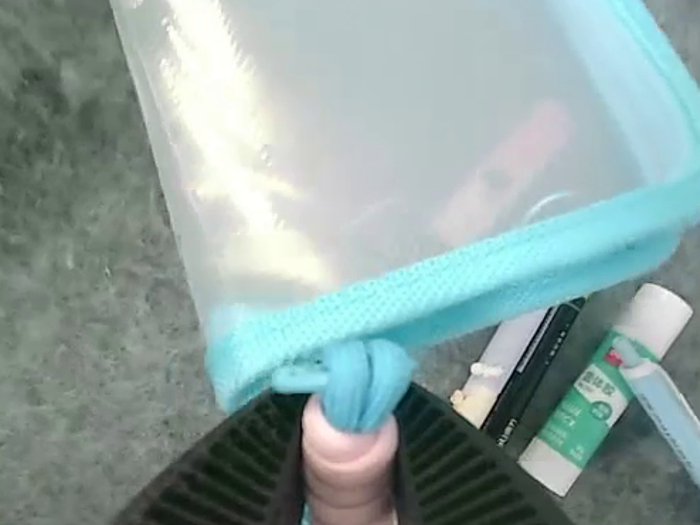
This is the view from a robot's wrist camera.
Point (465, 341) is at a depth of 226 millimetres.
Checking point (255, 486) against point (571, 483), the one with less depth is point (255, 486).
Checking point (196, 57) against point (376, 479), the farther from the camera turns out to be point (196, 57).
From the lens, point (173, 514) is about 89 millimetres away.
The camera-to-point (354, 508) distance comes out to 113 millimetres.
